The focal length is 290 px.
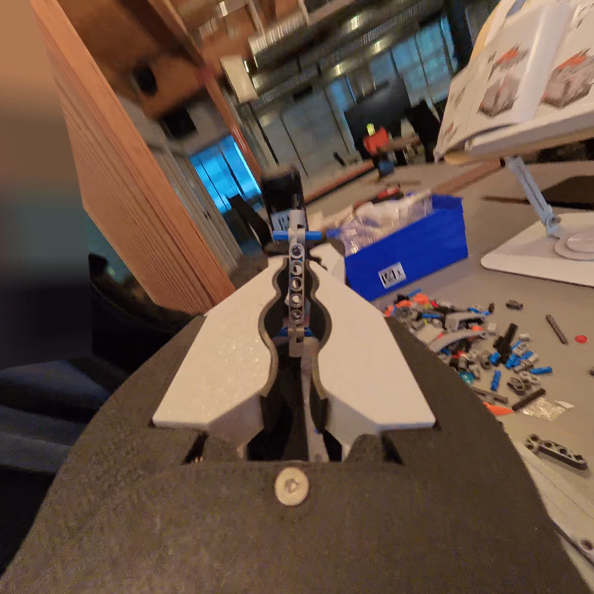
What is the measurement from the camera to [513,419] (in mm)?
239

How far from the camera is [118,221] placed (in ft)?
2.392

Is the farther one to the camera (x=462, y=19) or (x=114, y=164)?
(x=462, y=19)

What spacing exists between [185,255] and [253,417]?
0.767 m

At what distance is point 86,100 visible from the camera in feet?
2.063

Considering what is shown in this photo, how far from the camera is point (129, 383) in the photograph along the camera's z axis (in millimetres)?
72

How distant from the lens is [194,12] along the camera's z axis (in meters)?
3.803

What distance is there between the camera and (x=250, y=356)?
0.080 metres

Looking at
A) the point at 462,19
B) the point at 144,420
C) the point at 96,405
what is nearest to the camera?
the point at 144,420

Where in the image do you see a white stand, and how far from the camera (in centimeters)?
[581, 249], 35.4 centimeters

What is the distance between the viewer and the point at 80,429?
270 mm

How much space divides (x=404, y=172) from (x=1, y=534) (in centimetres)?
149.4

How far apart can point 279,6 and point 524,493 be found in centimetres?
594.8

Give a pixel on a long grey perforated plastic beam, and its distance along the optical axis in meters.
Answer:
[296, 290], 0.134 meters

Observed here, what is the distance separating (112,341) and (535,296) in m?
0.503

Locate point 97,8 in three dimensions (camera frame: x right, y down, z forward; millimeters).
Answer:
(-2177, -3146, 3034)

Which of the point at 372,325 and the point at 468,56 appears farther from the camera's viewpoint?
the point at 468,56

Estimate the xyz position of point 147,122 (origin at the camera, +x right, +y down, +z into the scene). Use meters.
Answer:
(-2.475, -2.884, 4.660)

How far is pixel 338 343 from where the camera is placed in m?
0.084
